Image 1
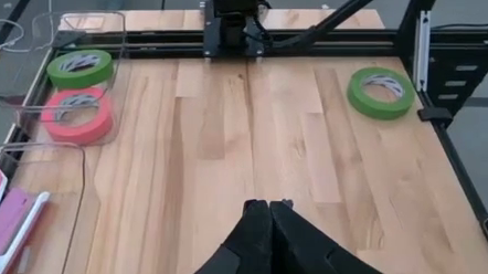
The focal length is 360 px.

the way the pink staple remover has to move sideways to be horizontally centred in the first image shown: right.
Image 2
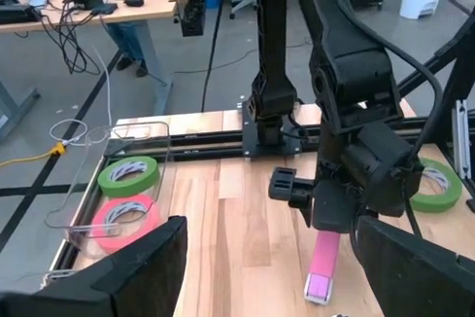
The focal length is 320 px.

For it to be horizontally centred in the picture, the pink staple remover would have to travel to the left.
